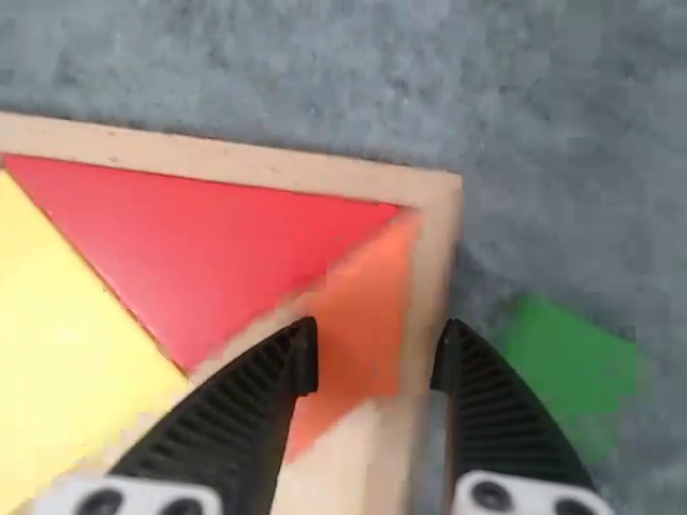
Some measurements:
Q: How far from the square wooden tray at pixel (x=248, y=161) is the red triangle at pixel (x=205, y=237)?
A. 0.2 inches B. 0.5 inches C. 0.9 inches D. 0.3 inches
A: C. 0.9 inches
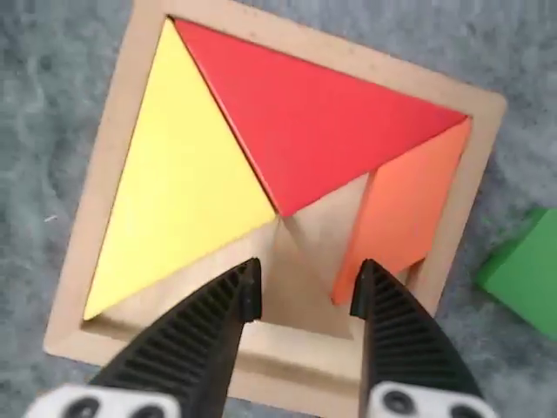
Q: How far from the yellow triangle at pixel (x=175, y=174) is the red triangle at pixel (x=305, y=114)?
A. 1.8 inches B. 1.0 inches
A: A. 1.8 inches
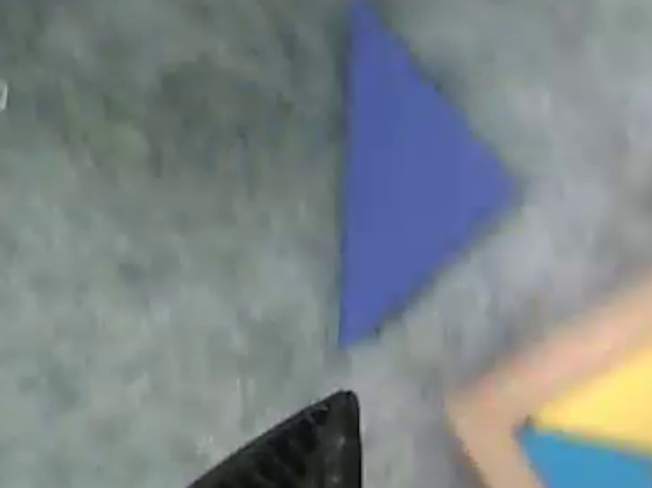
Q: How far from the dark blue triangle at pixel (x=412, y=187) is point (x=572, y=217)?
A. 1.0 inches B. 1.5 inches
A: B. 1.5 inches
